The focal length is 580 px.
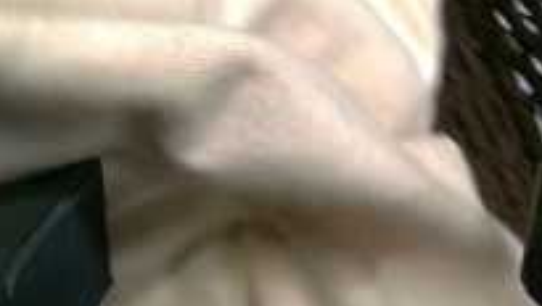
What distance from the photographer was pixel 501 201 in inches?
8.39

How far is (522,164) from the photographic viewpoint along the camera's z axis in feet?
0.725

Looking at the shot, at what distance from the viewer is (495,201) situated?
21.3 centimetres

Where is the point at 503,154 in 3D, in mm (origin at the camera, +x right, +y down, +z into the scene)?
(89, 1, 221)

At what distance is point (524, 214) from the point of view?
212 mm

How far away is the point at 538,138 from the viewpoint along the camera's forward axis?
221 mm

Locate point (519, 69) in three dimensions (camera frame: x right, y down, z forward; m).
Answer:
(0.096, -0.032, 0.225)

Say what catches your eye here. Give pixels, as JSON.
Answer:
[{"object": "cloth", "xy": [228, 130]}]

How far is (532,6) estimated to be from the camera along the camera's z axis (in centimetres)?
21.6

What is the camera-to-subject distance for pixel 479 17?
23.9 centimetres

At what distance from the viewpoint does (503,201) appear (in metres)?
0.213
